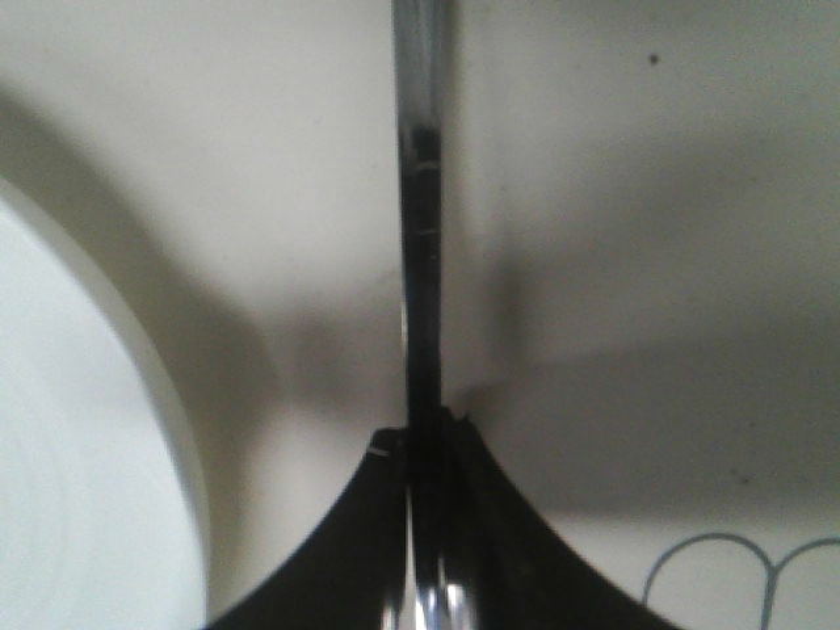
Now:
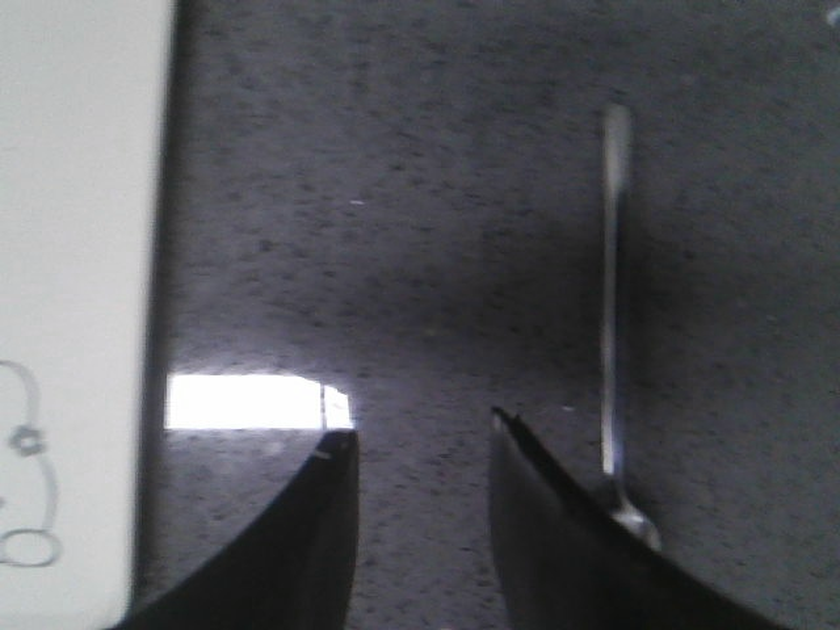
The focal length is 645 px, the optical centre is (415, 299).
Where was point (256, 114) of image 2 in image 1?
out of view
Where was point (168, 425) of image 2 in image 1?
out of view
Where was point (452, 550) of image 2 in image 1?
out of view
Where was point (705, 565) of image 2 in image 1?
out of view
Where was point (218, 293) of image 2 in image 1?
out of view
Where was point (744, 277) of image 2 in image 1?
out of view
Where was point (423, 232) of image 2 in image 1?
out of view
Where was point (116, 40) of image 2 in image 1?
out of view
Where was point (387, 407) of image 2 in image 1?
out of view
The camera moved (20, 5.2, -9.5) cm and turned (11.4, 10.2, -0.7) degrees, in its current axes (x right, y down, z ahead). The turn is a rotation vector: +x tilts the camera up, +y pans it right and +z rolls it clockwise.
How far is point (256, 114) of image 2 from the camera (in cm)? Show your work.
Same point in image 1: out of view, so can't triangulate
Depth ≈ 22.4 cm
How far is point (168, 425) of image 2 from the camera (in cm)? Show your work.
Same point in image 1: out of view, so can't triangulate
Depth ≈ 22.8 cm
